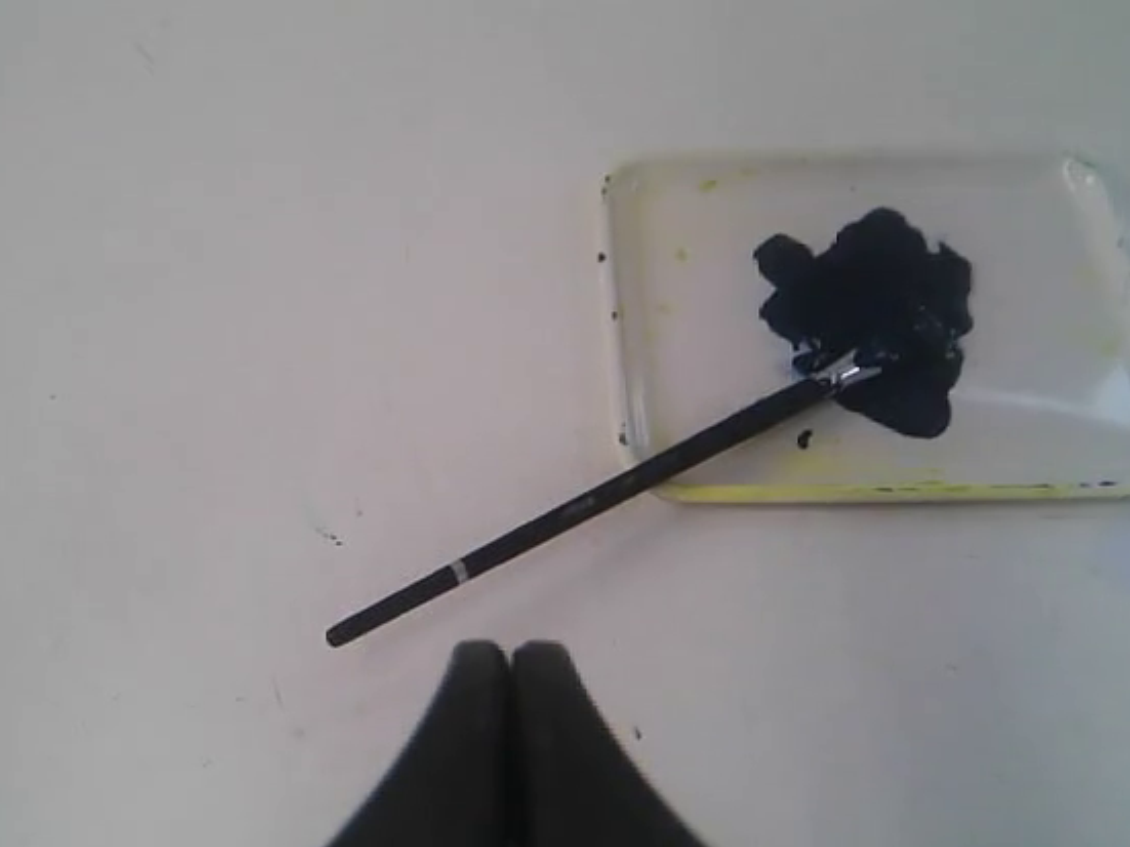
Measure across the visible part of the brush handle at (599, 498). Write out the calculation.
Real span ≈ 24.6 cm
Endpoints: (327, 637), (832, 380)
Apparent span = sqrt((832 - 327)^2 + (637 - 380)^2) = 567 px
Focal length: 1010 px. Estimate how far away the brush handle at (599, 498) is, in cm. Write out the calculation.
Depth = focal length * real span / apparent span = 1010 * 24.6 / 567 = 43.8 cm
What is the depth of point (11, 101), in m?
0.550
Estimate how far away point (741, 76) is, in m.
0.565
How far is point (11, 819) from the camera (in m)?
0.372
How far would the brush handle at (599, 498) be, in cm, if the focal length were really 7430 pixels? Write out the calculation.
Depth = focal length * real span / apparent span = 7430 * 24.6 / 567 = 322.4 cm
